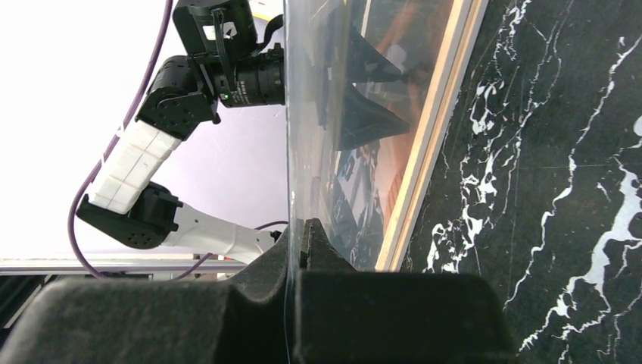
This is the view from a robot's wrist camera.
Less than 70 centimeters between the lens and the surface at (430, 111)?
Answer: Yes.
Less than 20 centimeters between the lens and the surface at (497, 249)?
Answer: No.
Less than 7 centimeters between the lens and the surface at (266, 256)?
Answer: No.
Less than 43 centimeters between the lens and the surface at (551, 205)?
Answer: Yes.
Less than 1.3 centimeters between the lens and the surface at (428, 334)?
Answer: No.
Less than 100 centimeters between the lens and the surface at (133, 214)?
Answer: Yes.
